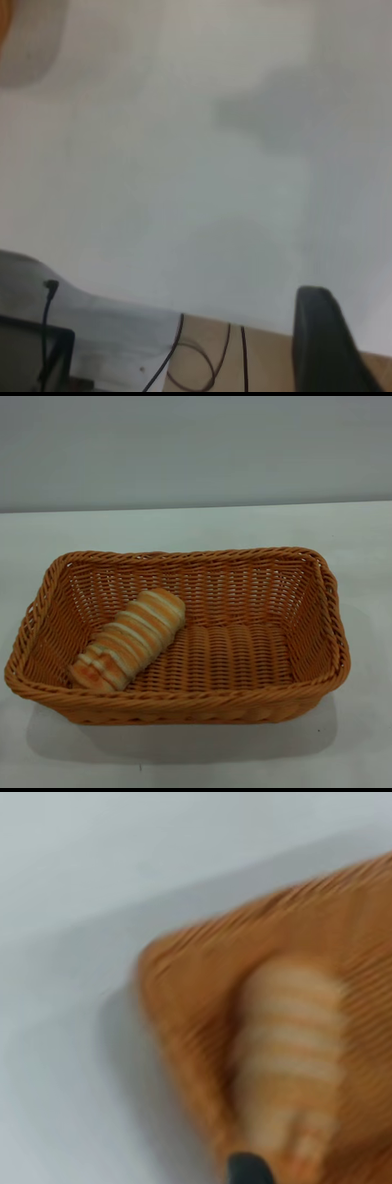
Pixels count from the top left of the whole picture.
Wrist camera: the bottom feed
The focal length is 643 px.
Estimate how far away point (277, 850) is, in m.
0.49
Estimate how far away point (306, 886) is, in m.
0.38
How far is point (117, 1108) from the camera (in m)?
0.41
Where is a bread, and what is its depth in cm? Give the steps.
Pixel: (289, 1061)
Edge pixels: (234, 1070), (343, 1076)
Size in pixels = sqrt((343 - 234)**2 + (1076 - 1070)**2) = 109 px
Physical size ~ 6.5 cm
Distance = focal length * physical size / size in pixels = 643 * 6.5 / 109 = 38.3 cm
